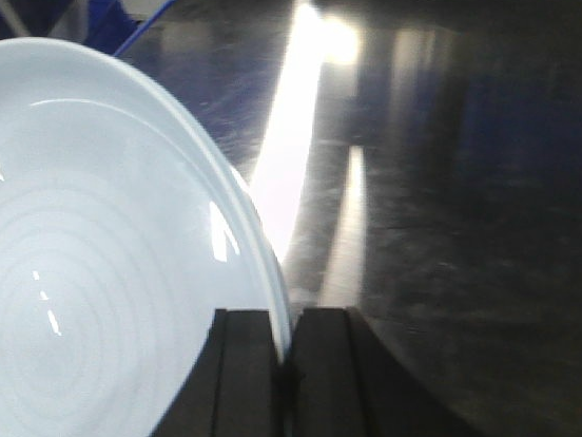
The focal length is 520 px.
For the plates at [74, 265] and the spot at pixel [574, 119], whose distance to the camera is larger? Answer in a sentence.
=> Between the plates at [74, 265] and the spot at pixel [574, 119], the object deeper in the scene is the spot at pixel [574, 119].
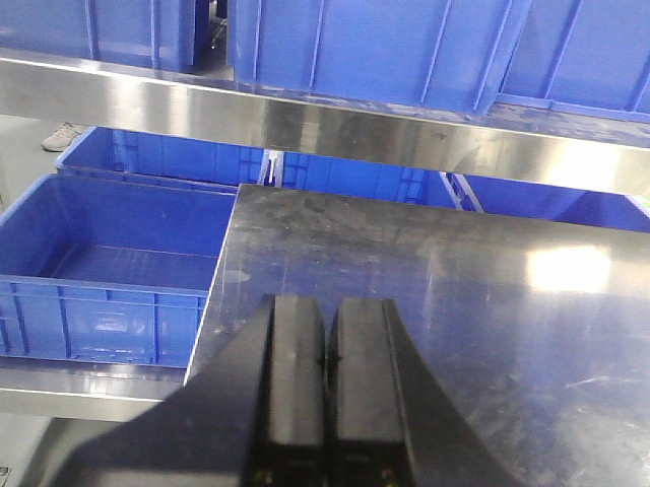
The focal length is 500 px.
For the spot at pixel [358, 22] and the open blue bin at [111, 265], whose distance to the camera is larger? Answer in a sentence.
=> Between the spot at pixel [358, 22] and the open blue bin at [111, 265], the object deeper in the scene is the open blue bin at [111, 265].
